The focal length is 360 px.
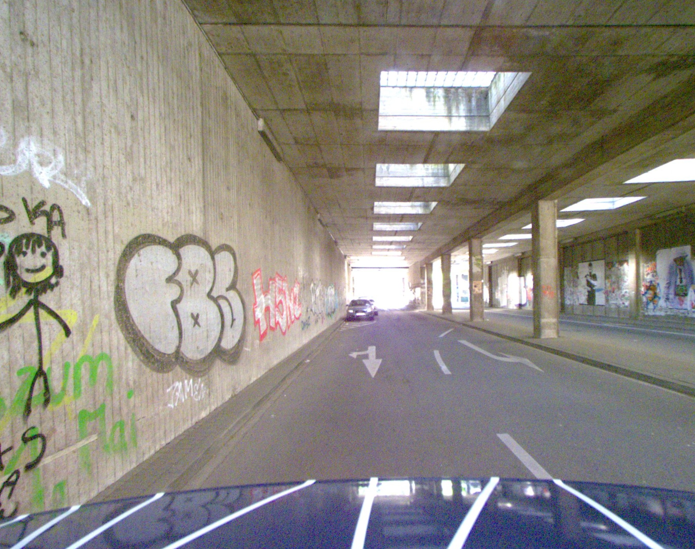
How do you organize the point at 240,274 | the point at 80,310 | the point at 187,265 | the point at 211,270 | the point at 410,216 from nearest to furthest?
the point at 80,310
the point at 187,265
the point at 211,270
the point at 240,274
the point at 410,216

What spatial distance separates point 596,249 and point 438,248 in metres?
9.61

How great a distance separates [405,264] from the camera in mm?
41639

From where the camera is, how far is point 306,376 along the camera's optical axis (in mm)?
7619

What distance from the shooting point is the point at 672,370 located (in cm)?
604

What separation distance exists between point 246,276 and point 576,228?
59.8 feet

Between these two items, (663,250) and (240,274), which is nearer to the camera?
(240,274)

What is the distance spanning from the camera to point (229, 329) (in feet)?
17.9

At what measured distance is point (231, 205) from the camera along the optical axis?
19.2 feet

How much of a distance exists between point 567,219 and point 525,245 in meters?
9.74

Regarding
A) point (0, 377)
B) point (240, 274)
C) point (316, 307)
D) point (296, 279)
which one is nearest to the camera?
point (0, 377)

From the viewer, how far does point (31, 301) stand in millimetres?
2376

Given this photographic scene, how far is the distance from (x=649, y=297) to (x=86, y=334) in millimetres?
21133

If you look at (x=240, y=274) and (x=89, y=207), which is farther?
(x=240, y=274)

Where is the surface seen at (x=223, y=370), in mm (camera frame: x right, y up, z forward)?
(-1755, -1384, 5157)

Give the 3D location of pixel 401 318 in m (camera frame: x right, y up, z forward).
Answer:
(3.66, -2.99, 23.58)

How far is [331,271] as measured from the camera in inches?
756

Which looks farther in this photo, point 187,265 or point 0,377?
point 187,265

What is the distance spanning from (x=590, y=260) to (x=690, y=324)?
767 cm

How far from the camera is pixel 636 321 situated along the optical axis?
52.9 feet

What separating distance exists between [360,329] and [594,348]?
10463mm

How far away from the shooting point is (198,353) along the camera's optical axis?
4.48 metres

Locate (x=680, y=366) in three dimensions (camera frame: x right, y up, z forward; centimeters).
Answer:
(648, -178, 634)
